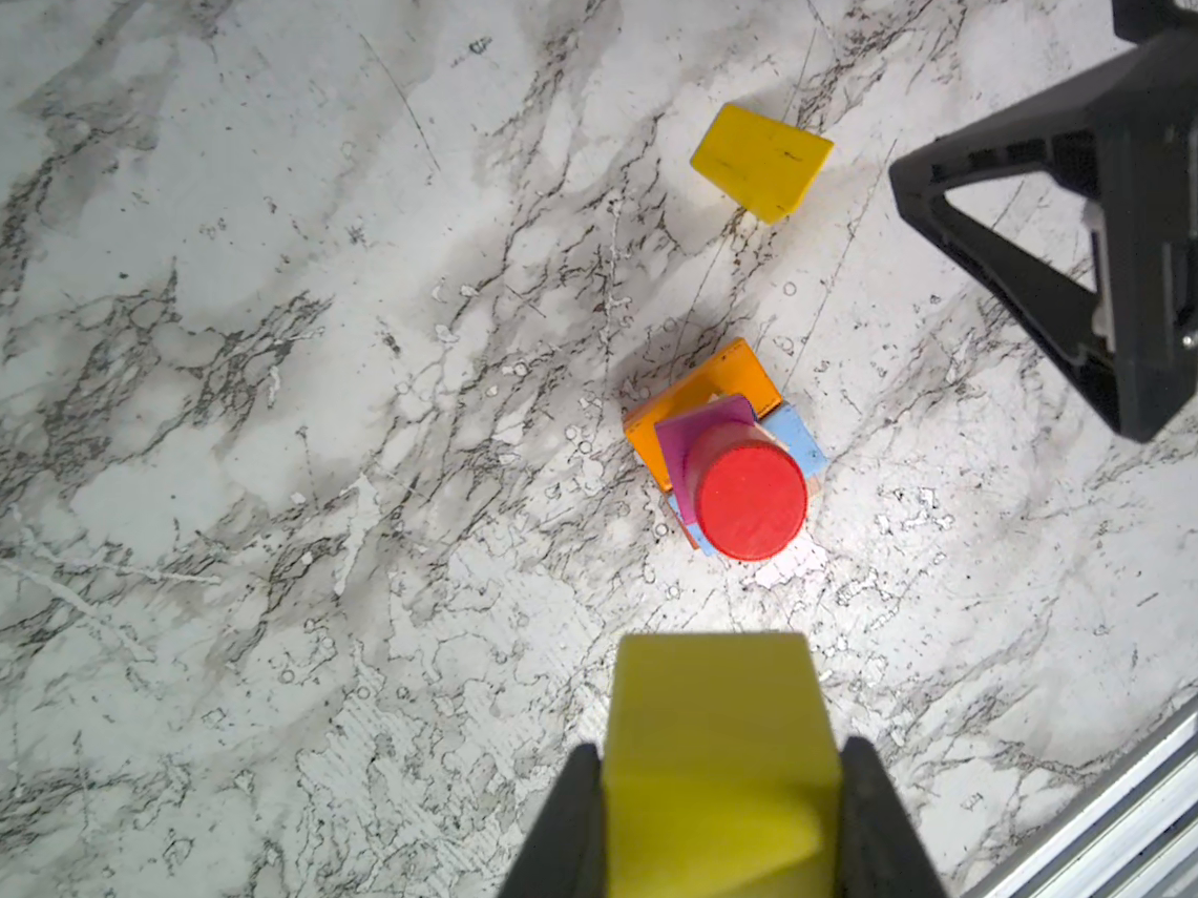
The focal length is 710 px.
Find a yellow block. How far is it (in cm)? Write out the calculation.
Location: (721, 771)
Endpoints: (605, 806), (839, 803)
Apparent size = sqrt((839 - 605)^2 + (806 - 803)^2) = 234 px
True size ≈ 2.8 cm
Depth = focal length * true size / apparent size = 710 * 2.8 / 234 = 8.5 cm
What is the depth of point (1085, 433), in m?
0.33
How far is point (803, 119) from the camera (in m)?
0.30
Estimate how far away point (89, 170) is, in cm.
26.5
